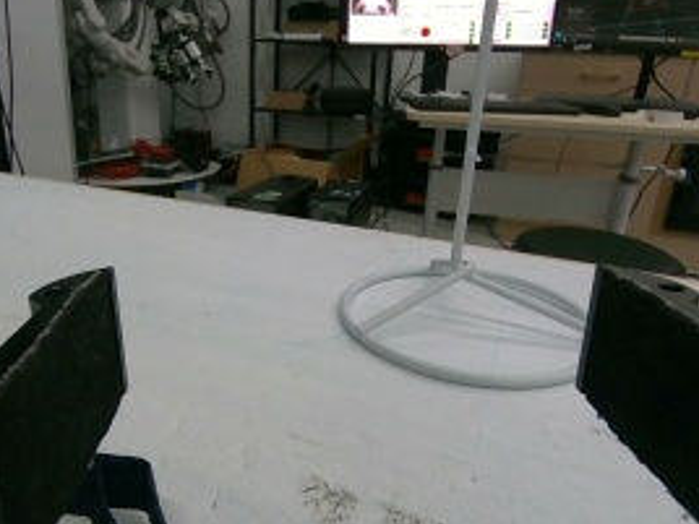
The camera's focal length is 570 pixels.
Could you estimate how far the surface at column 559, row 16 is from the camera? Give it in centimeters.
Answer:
171.1 cm
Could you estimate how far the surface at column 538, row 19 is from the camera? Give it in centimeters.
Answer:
170.3 cm
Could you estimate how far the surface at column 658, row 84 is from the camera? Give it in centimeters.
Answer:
223.2 cm
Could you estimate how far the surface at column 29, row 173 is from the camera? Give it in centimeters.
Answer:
216.7 cm
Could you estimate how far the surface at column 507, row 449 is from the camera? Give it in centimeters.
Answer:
21.4 cm
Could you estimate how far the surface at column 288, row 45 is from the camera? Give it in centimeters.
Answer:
319.3 cm
